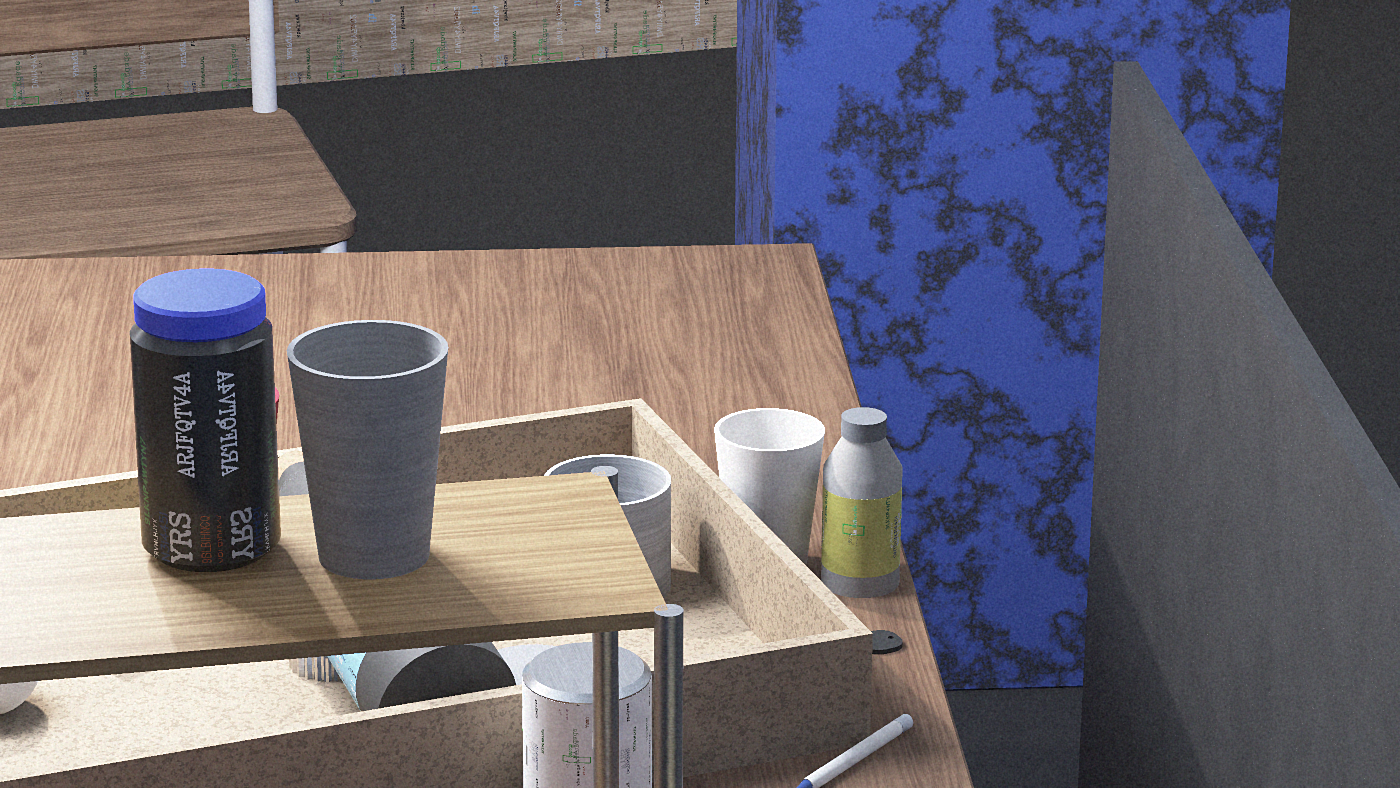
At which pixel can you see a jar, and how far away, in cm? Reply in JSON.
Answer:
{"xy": [205, 420], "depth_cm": 171.2}

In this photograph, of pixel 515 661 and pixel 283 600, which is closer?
pixel 283 600

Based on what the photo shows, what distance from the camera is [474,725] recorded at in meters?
2.16

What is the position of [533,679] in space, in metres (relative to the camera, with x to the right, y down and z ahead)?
(-0.095, 0.162, 2.104)

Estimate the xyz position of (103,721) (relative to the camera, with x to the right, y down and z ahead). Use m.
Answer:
(-0.368, 0.202, 2.285)

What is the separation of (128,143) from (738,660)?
2.09 metres

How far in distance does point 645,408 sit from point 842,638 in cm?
38.2

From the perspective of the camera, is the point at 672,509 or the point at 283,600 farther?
the point at 672,509

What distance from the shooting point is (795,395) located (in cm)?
278.9

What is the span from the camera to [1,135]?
417.2 centimetres

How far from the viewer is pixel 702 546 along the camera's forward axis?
2.48m

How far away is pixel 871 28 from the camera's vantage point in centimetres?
363.2

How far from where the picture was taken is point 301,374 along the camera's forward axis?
1.71 m

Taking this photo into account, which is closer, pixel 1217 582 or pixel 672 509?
pixel 672 509

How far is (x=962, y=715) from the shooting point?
12.691 feet

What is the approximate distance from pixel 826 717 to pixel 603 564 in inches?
20.49

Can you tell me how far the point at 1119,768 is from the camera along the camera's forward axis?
311.9 centimetres

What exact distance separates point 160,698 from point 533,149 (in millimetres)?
3316

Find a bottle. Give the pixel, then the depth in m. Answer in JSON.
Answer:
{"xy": [861, 509], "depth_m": 2.437}
